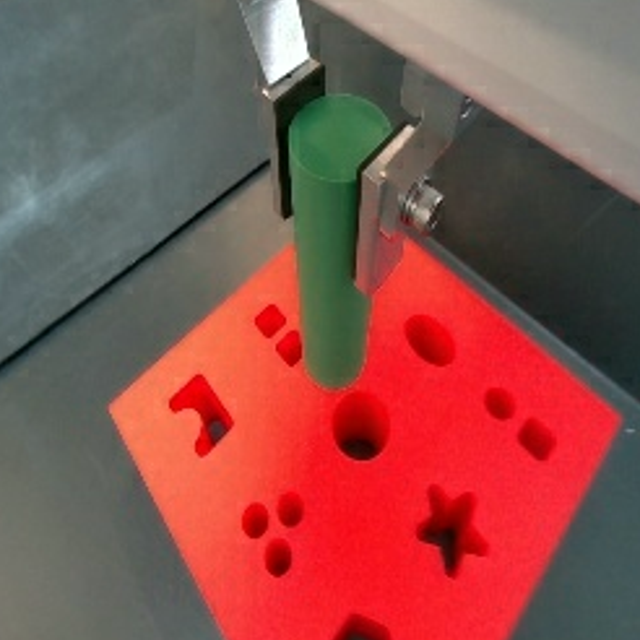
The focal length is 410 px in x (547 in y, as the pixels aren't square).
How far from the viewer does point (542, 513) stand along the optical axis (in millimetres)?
222

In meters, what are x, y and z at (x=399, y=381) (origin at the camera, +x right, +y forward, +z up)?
(0.051, 0.263, -0.030)

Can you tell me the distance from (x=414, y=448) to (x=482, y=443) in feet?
0.132

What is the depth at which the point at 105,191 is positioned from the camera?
1.227 ft

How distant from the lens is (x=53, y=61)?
0.361 metres

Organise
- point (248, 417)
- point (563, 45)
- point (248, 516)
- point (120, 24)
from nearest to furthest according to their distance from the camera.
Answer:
point (563, 45) < point (248, 516) < point (248, 417) < point (120, 24)

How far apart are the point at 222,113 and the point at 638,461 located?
428 mm

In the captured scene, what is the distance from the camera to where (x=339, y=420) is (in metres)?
0.264

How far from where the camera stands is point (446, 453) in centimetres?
23.9

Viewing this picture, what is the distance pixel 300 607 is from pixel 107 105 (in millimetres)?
370

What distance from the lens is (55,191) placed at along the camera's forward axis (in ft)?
1.169

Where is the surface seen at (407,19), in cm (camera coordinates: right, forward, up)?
(1.7, 7.9, 4.4)

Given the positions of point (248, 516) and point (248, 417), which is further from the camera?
point (248, 417)

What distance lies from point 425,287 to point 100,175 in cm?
30.4

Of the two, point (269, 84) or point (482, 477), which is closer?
point (269, 84)

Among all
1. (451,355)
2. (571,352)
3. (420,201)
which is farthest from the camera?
(571,352)

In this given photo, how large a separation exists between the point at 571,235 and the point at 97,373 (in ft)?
1.245

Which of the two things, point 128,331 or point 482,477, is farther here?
point 128,331

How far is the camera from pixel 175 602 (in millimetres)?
251

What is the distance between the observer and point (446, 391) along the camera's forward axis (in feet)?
0.847

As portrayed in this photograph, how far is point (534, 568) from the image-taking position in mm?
209

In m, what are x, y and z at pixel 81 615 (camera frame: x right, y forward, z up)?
(-0.148, 0.249, -0.138)

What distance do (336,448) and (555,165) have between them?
0.221 metres
